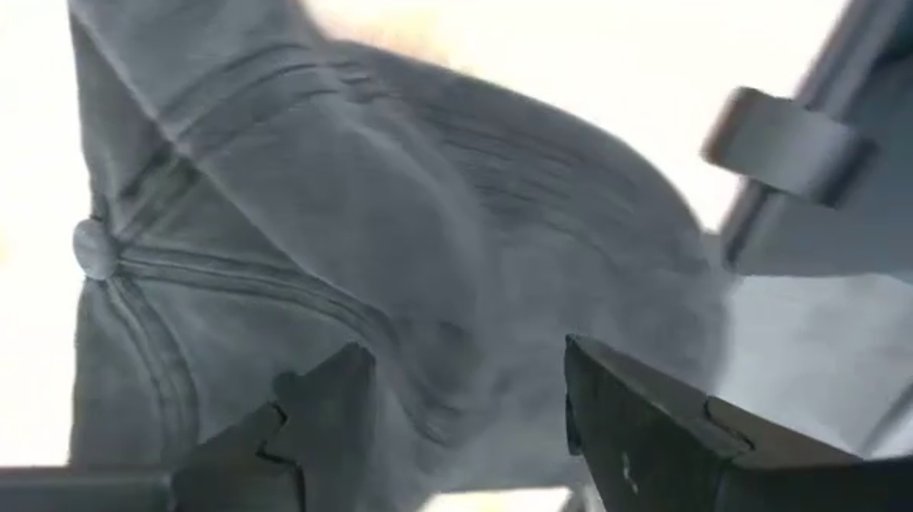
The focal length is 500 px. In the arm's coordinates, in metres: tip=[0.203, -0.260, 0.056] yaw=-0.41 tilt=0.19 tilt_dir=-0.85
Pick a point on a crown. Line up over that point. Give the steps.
Crown: at (447, 273)
Spot straight below the gripper: (426, 259)
Error right in the picture ≈ 0.007 m
Error up in the picture ≈ -0.006 m
Picture right, in the arm's axes = (cos(yaw), sin(yaw)) = (cos(-0.41), sin(-0.41)) = (0.917, -0.399)
Picture up, in the arm's axes = (-sin(yaw), cos(yaw)) = (0.399, 0.917)
Move = error right · picture right + error up · picture up = 0.007 · (0.917, -0.399) + (-0.006) · (0.399, 0.917) = (0.004, -0.008) m
Target = tip + move = (0.203, -0.260) + (0.004, -0.008) = (0.207, -0.268) m
Distance to move = √(0.004² + (-0.008)²) = 0.009 m
Already lined up (within 0.02 m)? 0.009 < 0.02, so yes
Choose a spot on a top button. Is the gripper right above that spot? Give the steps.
Top button: at (95, 249)
Spot straight below the gripper: (426, 259)
Error right in the picture ≈ -0.096 m
Error up in the picture ≈ 0.006 m
Picture right, in the arm's axes = (cos(yaw), sin(yaw)) = (cos(-0.41), sin(-0.41)) = (0.917, -0.399)
Picture up, in the arm's axes = (-sin(yaw), cos(yaw)) = (0.399, 0.917)
Move = error right · picture right + error up · picture up = -0.096 · (0.917, -0.399) + 0.006 · (0.399, 0.917) = (-0.086, 0.044) m
Target = tip + move = (0.203, -0.260) + (-0.086, 0.044) = (0.117, -0.216) m
Distance to move = √((-0.086)² + 0.044²) = 0.097 m
Lined up (within 0.02 m)? 0.097 ≥ 0.02, so no
